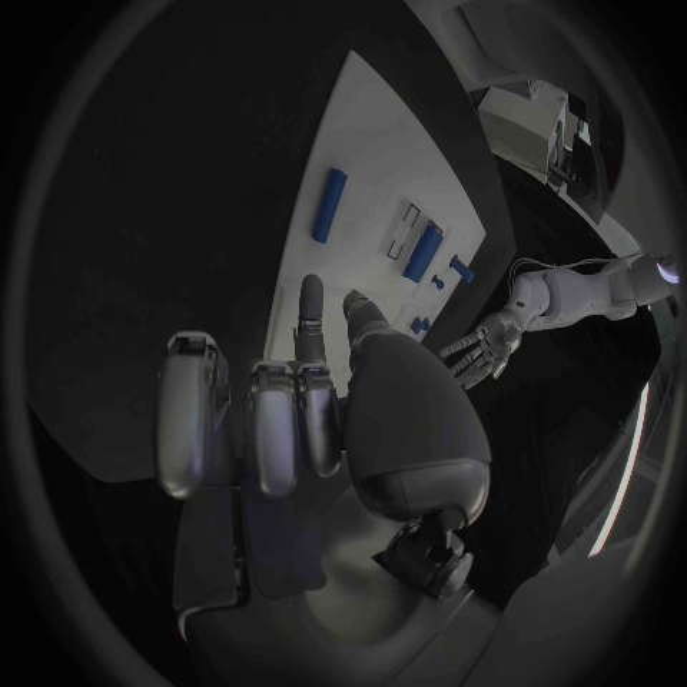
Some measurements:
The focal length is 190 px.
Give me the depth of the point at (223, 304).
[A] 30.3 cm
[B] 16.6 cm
B
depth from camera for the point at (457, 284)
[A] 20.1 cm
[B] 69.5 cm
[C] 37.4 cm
C
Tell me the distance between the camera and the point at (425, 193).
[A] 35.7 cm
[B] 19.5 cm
B
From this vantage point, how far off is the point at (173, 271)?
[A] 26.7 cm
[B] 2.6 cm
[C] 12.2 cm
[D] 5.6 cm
C
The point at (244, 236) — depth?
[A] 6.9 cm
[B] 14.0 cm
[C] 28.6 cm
B
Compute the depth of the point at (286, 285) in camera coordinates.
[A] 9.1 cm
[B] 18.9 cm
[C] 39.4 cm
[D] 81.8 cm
B
